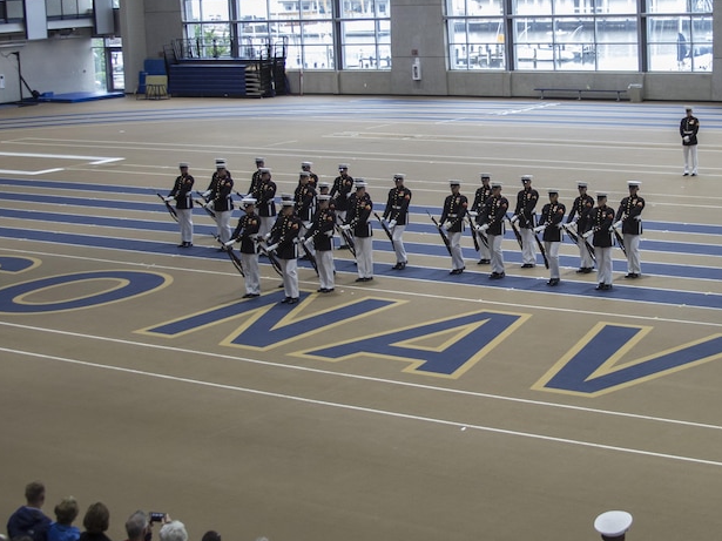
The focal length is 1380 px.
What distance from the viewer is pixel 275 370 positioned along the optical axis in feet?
52.5

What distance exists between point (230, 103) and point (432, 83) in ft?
23.6

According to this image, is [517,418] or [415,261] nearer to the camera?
[517,418]

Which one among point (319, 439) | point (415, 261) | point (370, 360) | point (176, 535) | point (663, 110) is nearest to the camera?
point (176, 535)

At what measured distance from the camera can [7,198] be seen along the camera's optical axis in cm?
2910

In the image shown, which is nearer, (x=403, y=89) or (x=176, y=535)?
(x=176, y=535)

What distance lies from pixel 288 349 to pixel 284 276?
2.71m

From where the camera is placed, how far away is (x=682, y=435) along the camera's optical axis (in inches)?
516

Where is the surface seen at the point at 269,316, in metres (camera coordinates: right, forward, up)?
(-1.24, 18.71, -0.62)

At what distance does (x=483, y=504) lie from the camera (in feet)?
38.1

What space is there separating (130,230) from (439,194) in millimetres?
6121

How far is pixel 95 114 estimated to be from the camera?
153 ft

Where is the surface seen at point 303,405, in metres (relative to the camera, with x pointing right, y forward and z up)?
(-0.61, 14.61, -1.43)

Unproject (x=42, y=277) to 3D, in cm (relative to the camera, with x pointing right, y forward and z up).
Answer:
(-495, 2148, -11)

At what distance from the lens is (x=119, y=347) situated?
17.2m

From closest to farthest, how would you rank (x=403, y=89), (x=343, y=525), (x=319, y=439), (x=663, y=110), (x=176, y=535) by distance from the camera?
(x=176, y=535) < (x=343, y=525) < (x=319, y=439) < (x=663, y=110) < (x=403, y=89)

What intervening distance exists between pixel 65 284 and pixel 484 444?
9.74m

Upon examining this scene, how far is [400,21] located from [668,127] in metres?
14.1

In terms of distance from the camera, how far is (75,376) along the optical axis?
52.5 feet

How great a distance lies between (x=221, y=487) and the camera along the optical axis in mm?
12251

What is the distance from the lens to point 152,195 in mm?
28720

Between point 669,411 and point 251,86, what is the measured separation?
38328 mm

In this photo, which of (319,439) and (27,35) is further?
(27,35)
